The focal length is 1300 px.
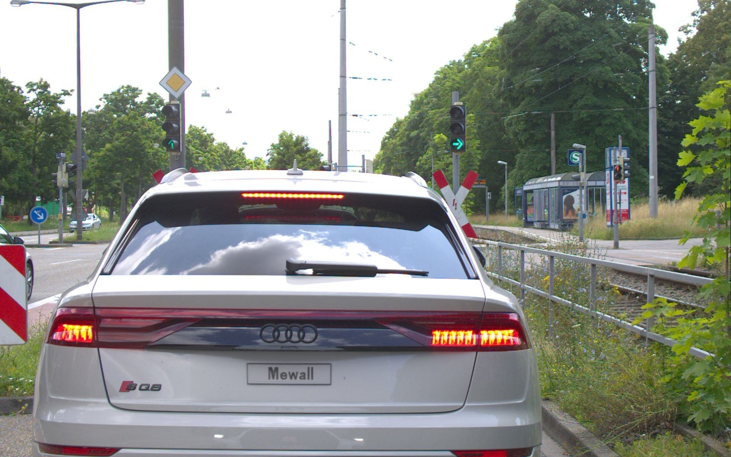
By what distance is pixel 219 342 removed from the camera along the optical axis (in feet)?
15.1

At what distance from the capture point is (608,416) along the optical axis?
8.04m

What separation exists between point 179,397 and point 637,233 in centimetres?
4931

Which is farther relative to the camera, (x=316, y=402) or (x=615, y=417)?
(x=615, y=417)

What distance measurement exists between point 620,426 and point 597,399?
0.93 feet

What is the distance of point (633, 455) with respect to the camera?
738 centimetres

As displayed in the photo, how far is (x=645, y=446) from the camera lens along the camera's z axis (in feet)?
25.0

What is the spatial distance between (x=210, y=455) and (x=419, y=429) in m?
0.72

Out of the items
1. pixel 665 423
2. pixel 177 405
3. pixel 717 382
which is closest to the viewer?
pixel 177 405

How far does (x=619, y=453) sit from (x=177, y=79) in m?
15.7

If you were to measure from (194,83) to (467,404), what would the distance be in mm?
18184

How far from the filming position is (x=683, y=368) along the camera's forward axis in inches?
308

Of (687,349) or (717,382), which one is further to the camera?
(687,349)

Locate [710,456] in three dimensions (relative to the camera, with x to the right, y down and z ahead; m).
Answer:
(1.87, 1.25, 7.04)

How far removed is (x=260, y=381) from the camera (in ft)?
14.8

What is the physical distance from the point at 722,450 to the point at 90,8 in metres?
50.9

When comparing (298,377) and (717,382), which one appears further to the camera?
(717,382)

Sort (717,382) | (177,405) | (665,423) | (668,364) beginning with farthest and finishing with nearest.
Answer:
(668,364) → (665,423) → (717,382) → (177,405)

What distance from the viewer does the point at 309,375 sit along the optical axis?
14.8 ft

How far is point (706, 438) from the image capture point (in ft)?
24.1

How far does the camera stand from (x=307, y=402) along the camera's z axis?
4544 millimetres

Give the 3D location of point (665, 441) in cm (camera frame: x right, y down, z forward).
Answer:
(179, 128, 771)

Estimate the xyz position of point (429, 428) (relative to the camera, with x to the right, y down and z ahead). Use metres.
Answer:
(0.23, 0.70, 4.50)
